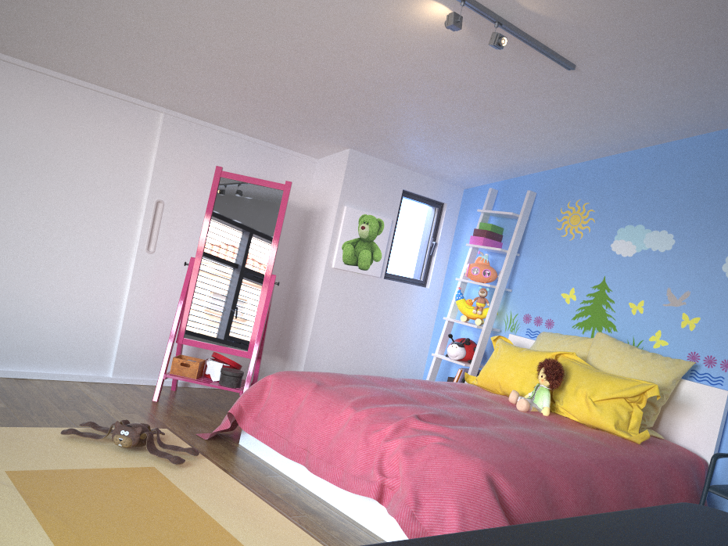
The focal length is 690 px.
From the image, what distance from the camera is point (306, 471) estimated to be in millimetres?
3177

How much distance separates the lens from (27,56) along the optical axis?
3789mm

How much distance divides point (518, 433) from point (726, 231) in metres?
1.96

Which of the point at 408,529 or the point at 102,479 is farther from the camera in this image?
the point at 102,479

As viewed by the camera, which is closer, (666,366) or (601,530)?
(601,530)

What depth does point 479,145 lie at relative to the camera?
4.64m

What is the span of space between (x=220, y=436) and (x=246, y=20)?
82.9 inches

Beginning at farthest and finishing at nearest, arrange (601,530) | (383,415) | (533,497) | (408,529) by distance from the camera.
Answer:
(383,415) → (533,497) → (408,529) → (601,530)

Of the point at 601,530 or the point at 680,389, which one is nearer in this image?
the point at 601,530

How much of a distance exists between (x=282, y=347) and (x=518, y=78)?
2557mm

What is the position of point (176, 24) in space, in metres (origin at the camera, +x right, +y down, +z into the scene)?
(-0.89, -1.17, 3.35)

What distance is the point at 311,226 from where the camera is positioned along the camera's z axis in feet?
16.6

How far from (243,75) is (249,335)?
1547mm

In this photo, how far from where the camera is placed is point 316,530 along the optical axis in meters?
2.69

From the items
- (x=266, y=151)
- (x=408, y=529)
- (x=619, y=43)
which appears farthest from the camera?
(x=266, y=151)

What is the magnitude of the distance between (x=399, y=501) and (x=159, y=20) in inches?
96.0

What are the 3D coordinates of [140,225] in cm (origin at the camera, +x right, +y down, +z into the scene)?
(-141, -30, 440)

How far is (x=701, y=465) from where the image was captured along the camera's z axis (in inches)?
146

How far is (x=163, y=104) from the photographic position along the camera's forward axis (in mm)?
4309

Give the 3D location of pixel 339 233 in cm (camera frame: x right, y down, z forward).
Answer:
(-17, -28, 490)

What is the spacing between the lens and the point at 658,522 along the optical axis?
1.07 meters

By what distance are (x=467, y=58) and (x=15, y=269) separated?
2755 millimetres

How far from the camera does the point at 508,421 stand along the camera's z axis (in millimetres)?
3374
